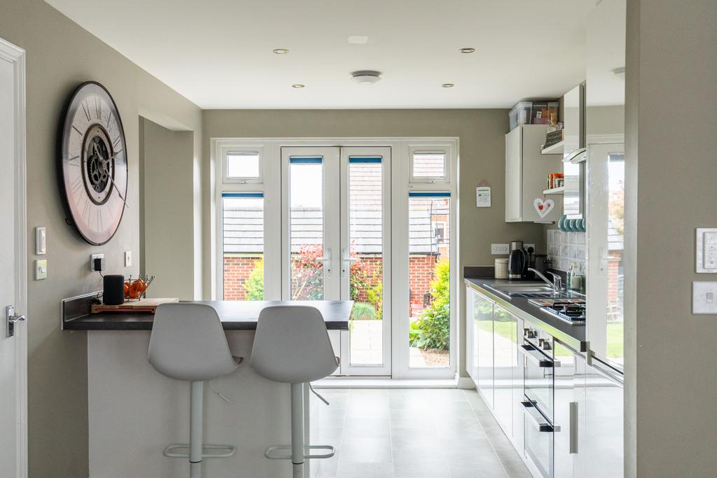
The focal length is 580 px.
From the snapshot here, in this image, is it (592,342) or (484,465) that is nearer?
(592,342)

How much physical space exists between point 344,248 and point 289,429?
8.17 feet

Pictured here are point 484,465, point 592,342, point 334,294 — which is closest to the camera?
point 592,342

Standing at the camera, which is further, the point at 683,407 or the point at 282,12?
the point at 282,12

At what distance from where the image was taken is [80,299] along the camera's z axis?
295 centimetres

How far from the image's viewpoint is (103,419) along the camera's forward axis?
2975 mm

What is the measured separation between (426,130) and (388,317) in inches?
67.0

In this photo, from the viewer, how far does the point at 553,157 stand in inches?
179

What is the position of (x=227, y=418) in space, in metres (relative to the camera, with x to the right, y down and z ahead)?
(-0.66, 0.91, 2.95)

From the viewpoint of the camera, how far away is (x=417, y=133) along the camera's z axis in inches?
201

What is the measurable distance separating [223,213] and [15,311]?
282 cm

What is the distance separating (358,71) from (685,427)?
286 centimetres

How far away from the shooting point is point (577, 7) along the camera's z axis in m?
2.72

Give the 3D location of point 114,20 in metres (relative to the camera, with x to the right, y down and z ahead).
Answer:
(-1.21, -1.09, 2.89)

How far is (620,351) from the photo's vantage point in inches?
78.3

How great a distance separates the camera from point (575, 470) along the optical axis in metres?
2.49

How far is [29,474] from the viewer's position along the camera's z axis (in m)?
2.57

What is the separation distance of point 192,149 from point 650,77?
385cm

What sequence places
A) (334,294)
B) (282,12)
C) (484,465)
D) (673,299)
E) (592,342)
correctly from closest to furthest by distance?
(673,299) → (592,342) → (282,12) → (484,465) → (334,294)

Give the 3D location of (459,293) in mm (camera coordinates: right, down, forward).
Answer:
(893, 482, 5137)

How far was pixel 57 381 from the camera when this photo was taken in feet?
9.08

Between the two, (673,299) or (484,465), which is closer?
(673,299)

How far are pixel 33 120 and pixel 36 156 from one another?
158mm
